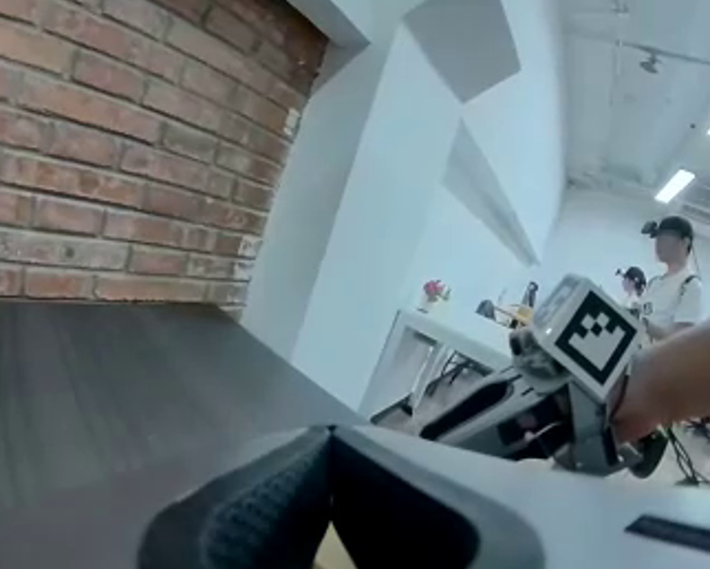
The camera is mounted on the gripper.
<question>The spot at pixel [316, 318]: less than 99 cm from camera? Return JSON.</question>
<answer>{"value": true}</answer>
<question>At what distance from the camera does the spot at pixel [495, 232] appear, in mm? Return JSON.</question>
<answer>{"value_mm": 2496}</answer>
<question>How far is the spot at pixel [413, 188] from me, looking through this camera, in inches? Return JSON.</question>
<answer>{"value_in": 32.9}</answer>
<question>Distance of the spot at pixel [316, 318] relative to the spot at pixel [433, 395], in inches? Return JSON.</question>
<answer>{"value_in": 76.6}</answer>
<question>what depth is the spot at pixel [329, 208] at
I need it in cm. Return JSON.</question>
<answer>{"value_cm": 66.1}</answer>
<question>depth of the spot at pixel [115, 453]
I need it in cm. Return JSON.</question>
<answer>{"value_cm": 25.5}</answer>
